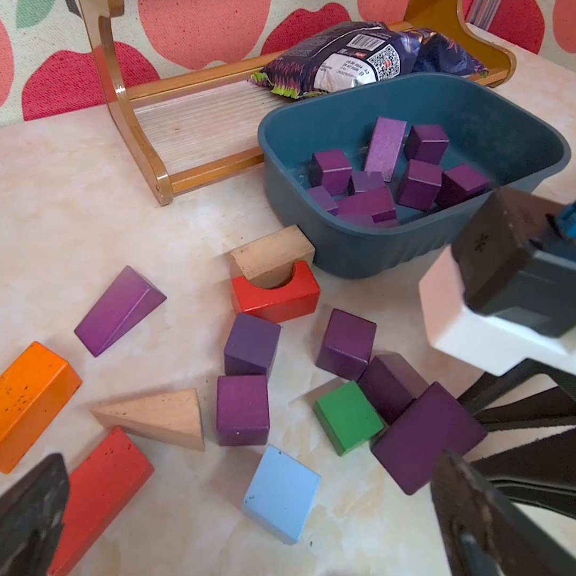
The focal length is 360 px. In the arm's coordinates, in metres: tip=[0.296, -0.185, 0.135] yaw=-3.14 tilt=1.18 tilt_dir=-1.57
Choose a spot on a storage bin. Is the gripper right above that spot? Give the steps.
Storage bin: pixel (360, 253)
Going straight down, the gripper lands at: (241, 530)
Offset right in the picture ≈ 0.082 m
Offset up in the picture ≈ 0.148 m
Picture right, in the arm's axes = (cos(yaw), sin(yaw)) = (cos(-3.14), sin(-3.14)) = (-1.000, -0.002)
Picture up, in the arm's axes = (-sin(yaw), cos(yaw)) = (0.002, -1.000)
Move = offset right × picture right + offset up × picture up = 0.082 × (-1.000, -0.002) + 0.148 × (0.002, -1.000) = (-0.082, -0.148) m
New position = tip + move = (0.296, -0.185) + (-0.082, -0.148) = (0.214, -0.333) m
Distance to move = √((-0.082)² + (-0.148)²) = 0.169 m
Lined up (within 0.02 m)? 0.169 ≥ 0.02, so no
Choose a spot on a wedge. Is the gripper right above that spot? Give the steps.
Wedge: pixel (119, 309)
Going straight down, the gripper lands at: (241, 530)
Offset right in the picture ≈ -0.088 m
Offset up in the picture ≈ 0.119 m
Picture right, in the arm's axes = (cos(yaw), sin(yaw)) = (cos(-3.14), sin(-3.14)) = (-1.000, -0.002)
Picture up, in the arm's axes = (-sin(yaw), cos(yaw)) = (0.002, -1.000)
Move = offset right × picture right + offset up × picture up = -0.088 × (-1.000, -0.002) + 0.119 × (0.002, -1.000) = (0.088, -0.119) m
New position = tip + move = (0.296, -0.185) + (0.088, -0.119) = (0.384, -0.304) m
Distance to move = √(0.088² + (-0.119)²) = 0.148 m
Lined up (within 0.02 m)? 0.148 ≥ 0.02, so no
